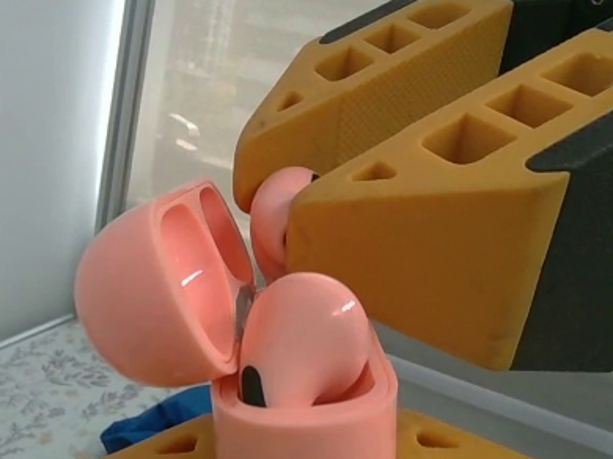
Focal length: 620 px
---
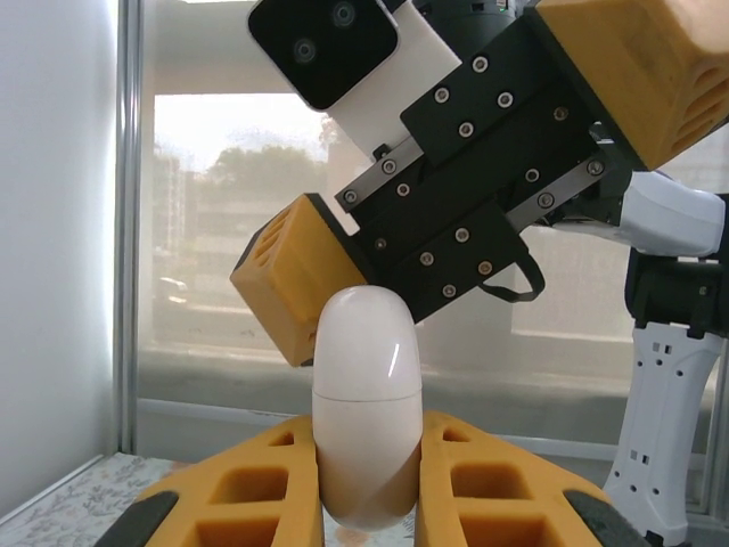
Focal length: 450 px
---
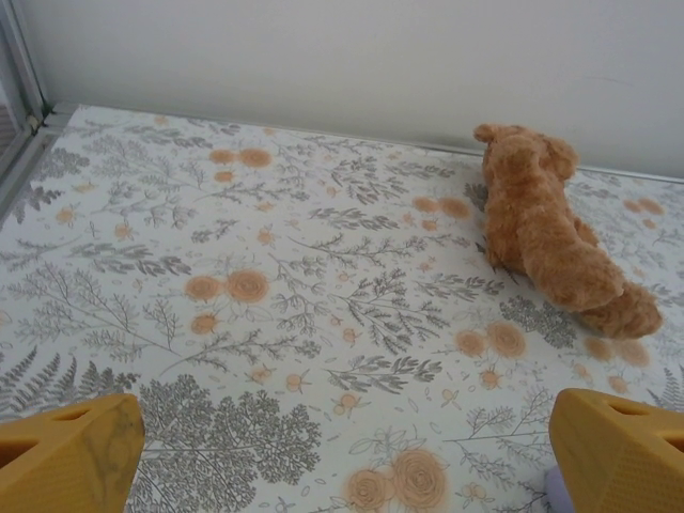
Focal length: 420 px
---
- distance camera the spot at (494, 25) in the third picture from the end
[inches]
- The camera depth at the spot at (494, 25) in the third picture from the end is 4.8 inches.
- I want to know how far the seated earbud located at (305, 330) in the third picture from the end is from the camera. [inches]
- The seated earbud located at (305, 330) in the third picture from the end sits 2.7 inches from the camera.
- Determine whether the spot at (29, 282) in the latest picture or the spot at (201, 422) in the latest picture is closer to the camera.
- The spot at (29, 282) in the latest picture and the spot at (201, 422) in the latest picture differ in depth, and the closer of them is the spot at (201, 422) in the latest picture.
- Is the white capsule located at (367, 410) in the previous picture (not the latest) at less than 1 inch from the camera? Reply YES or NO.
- NO.
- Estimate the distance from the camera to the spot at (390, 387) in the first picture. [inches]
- The estimated depth of the spot at (390, 387) in the first picture from the camera is 2.7 inches.
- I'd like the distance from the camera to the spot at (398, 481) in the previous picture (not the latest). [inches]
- By my estimate, the spot at (398, 481) in the previous picture (not the latest) is 3.0 inches from the camera.
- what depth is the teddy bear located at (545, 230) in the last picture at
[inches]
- The teddy bear located at (545, 230) in the last picture appears at a camera distance of 16.1 inches.
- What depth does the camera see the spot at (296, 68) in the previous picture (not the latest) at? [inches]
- The z-distance from the camera to the spot at (296, 68) in the previous picture (not the latest) is 6.2 inches.
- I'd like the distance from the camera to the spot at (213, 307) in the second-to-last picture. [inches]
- From where the picture was taken, the spot at (213, 307) in the second-to-last picture is about 34.1 inches away.
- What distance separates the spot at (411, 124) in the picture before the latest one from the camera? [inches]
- The spot at (411, 124) in the picture before the latest one appears at a camera distance of 6.3 inches.
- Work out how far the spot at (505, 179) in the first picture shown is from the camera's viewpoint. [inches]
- The distance from the camera to the spot at (505, 179) in the first picture shown comes out to 3.2 inches.
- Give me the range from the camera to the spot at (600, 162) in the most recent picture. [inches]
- The z-distance from the camera to the spot at (600, 162) in the most recent picture is 29.4 inches.
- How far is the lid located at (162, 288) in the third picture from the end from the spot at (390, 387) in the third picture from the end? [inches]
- The distance separating the lid located at (162, 288) in the third picture from the end and the spot at (390, 387) in the third picture from the end is roughly 1.1 inches.
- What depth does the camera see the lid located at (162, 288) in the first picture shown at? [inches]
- The distance from the camera to the lid located at (162, 288) in the first picture shown comes out to 2.5 inches.
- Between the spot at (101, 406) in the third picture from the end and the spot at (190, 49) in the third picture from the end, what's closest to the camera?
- Measured from the camera, the closer of the spot at (101, 406) in the third picture from the end and the spot at (190, 49) in the third picture from the end is the spot at (101, 406) in the third picture from the end.
